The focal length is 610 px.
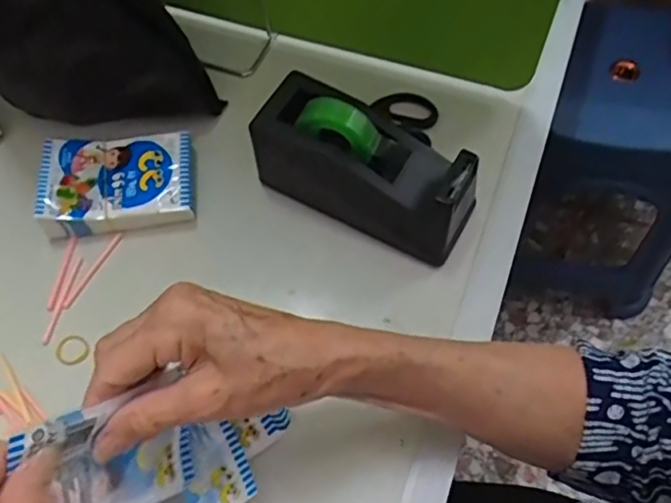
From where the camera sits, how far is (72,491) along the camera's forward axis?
278 mm

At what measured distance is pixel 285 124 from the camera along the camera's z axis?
0.404 metres

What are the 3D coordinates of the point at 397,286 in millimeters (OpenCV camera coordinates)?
(43, 24, 425)

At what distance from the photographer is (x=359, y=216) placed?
424 millimetres

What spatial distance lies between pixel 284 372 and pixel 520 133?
301mm

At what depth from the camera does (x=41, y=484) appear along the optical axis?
0.249 m

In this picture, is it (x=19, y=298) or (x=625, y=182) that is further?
(x=625, y=182)

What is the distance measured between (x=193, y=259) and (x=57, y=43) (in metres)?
0.171

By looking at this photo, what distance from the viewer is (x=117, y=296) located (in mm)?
424

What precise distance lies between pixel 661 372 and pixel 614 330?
2.725 feet

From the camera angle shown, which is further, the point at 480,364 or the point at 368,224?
the point at 368,224

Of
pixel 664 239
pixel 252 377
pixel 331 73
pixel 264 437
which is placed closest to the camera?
pixel 252 377

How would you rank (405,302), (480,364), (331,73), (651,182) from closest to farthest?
(480,364) → (405,302) → (331,73) → (651,182)

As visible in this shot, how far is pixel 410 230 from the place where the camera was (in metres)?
0.407

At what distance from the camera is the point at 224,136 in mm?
493

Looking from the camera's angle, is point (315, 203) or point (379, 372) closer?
point (379, 372)

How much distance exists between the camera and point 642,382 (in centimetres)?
33.1

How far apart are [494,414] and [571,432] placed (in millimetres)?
43

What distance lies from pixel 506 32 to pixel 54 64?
362 millimetres

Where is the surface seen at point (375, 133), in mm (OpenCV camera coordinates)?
(26, -75, 391)

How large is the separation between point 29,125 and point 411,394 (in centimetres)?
37.1

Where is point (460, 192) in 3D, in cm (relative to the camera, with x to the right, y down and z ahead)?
(7.7, -3.7, 38.0)

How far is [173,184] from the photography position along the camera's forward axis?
437mm
